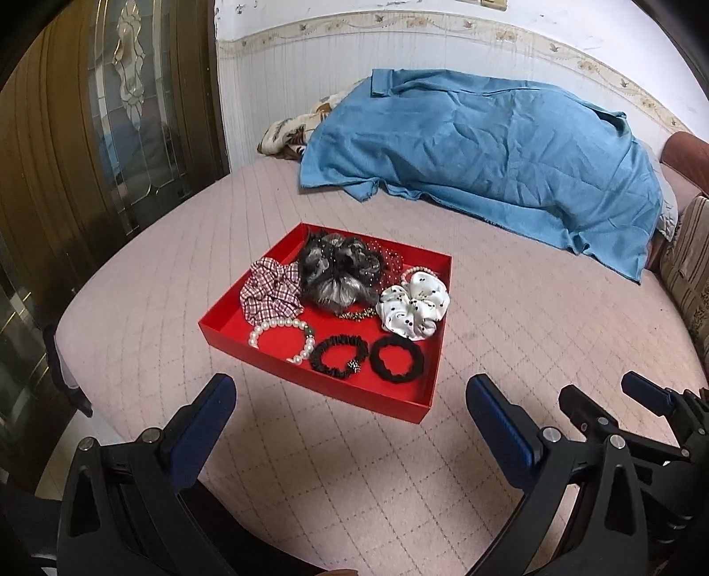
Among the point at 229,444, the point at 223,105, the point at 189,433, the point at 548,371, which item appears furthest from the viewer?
the point at 223,105

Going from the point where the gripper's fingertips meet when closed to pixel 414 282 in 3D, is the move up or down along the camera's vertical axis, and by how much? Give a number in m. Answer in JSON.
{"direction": "up", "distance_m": 0.052}

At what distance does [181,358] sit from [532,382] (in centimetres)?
39.8

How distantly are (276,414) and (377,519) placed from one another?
127 millimetres

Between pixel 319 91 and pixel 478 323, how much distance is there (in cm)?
99.1

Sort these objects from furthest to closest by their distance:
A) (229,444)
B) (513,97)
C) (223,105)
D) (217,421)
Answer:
(223,105), (513,97), (229,444), (217,421)

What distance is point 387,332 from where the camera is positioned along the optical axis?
0.297 meters

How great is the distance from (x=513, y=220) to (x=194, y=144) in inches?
45.95

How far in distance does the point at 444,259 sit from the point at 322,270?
7.09 inches

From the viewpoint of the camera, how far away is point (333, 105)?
27.06 inches

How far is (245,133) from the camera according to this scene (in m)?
1.033

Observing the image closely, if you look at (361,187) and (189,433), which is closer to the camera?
(189,433)

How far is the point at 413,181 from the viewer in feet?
1.964

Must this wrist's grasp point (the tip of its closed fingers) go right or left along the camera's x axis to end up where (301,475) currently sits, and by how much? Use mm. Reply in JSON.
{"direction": "left", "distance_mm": 41}

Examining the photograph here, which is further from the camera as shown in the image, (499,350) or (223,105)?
(223,105)

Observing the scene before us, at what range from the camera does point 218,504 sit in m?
0.156

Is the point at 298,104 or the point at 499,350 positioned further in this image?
the point at 298,104

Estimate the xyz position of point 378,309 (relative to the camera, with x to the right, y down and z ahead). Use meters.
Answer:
(0.029, 0.014, 0.301)

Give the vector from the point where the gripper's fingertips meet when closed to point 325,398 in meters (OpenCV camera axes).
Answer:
(-0.024, 0.058, 0.108)

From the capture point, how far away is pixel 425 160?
543 mm

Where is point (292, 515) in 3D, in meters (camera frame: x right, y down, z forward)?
(-0.047, 0.171, 0.161)

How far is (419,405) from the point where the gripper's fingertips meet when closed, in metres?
0.101

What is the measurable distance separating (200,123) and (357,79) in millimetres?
661

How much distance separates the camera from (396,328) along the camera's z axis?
286 mm

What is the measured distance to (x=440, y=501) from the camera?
16.7 centimetres

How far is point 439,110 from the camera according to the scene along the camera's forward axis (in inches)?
22.03

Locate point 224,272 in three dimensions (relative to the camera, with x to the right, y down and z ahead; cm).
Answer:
(-18.9, -3.7, 37.4)
